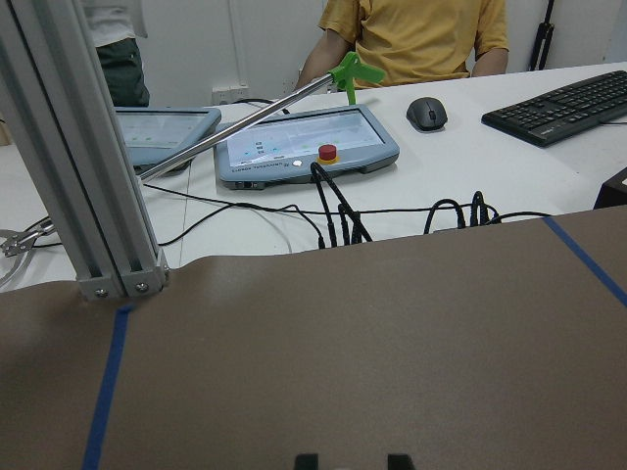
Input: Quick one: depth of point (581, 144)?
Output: about 808 mm
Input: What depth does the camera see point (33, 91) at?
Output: about 287 mm
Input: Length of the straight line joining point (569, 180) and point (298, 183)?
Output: about 431 mm
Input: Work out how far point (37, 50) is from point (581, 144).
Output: about 841 mm
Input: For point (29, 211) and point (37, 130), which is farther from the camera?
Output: point (29, 211)
